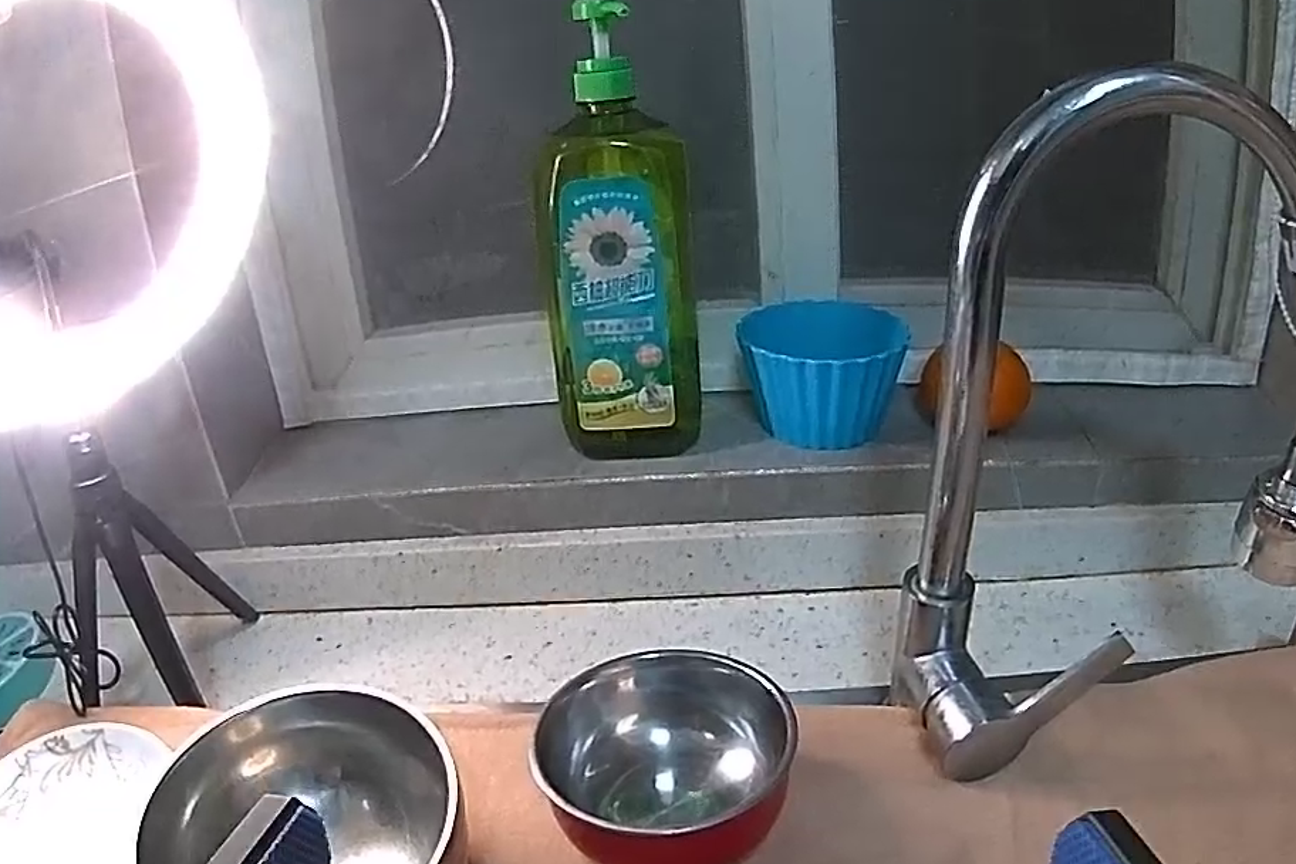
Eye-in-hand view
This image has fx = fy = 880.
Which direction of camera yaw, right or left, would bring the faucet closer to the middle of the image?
right

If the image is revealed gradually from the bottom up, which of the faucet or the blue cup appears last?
the blue cup

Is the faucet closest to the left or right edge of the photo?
right

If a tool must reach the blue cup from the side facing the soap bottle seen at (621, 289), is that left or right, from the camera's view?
left

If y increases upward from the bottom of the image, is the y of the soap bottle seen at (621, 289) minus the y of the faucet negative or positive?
positive

